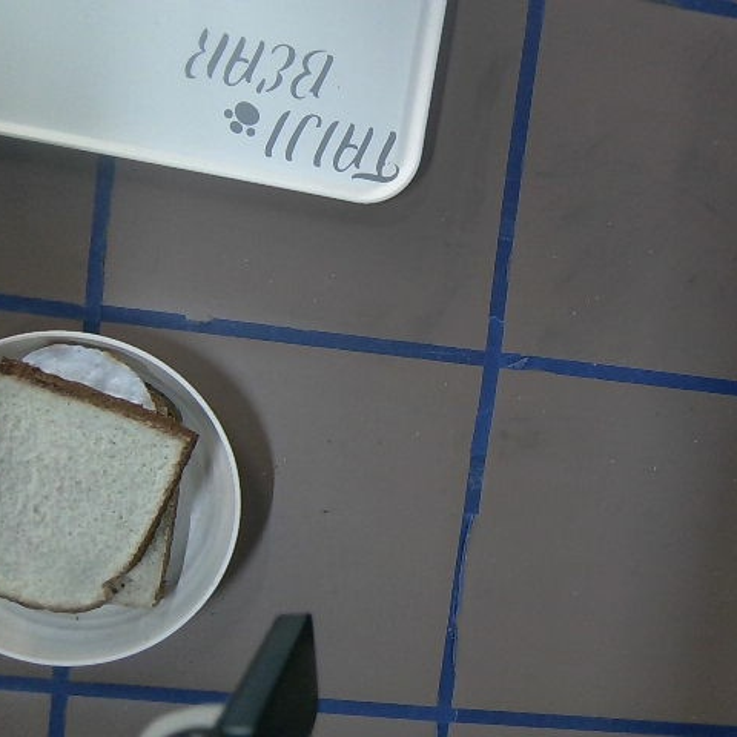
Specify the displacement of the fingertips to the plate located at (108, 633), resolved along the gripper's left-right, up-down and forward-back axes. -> Left: 23.7cm, down: 13.5cm and forward: 26.3cm
